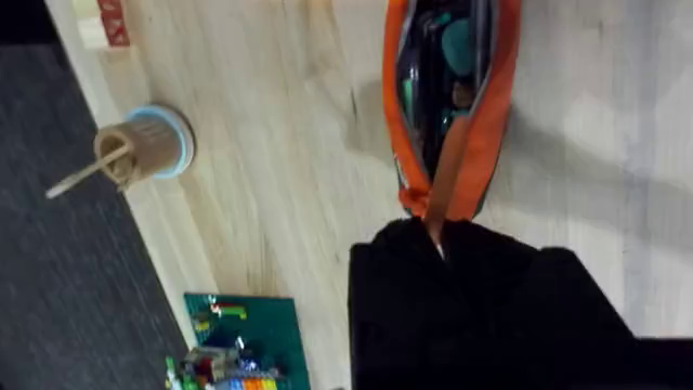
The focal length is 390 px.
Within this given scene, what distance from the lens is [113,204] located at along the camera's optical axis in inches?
66.12

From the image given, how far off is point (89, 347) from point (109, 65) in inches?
85.45

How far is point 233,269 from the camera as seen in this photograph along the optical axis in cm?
49.9

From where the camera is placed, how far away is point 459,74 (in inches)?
12.29

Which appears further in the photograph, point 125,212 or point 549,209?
point 125,212

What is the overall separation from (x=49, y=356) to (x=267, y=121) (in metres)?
2.560

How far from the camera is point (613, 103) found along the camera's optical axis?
33.0 cm

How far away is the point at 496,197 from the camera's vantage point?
0.382 metres

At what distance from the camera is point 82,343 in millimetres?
2082

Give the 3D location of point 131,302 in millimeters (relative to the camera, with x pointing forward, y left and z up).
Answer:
(1869, 1004, -491)

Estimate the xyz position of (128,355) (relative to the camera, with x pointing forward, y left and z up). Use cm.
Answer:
(202.3, 110.4, -80.4)

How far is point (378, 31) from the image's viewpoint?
1.164 ft

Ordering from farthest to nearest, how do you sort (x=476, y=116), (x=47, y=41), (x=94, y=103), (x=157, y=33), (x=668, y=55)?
1. (x=47, y=41)
2. (x=94, y=103)
3. (x=157, y=33)
4. (x=668, y=55)
5. (x=476, y=116)

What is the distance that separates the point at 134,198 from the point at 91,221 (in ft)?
4.975

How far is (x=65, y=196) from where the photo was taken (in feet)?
5.685

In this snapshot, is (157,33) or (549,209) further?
(157,33)

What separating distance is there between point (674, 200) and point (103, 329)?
2327 millimetres

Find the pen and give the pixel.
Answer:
[435, 230]
